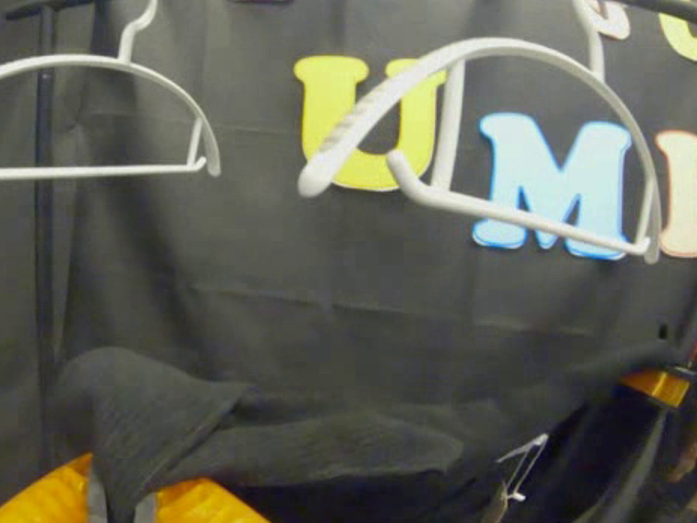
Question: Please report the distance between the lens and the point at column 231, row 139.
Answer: approx. 97.0 cm

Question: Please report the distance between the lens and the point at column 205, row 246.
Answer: approx. 96.6 cm

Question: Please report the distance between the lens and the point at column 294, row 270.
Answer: approx. 96.5 cm

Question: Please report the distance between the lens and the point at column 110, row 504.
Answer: approx. 9.2 cm

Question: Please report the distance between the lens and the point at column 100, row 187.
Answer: approx. 93.6 cm

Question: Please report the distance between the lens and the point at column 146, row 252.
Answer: approx. 96.0 cm

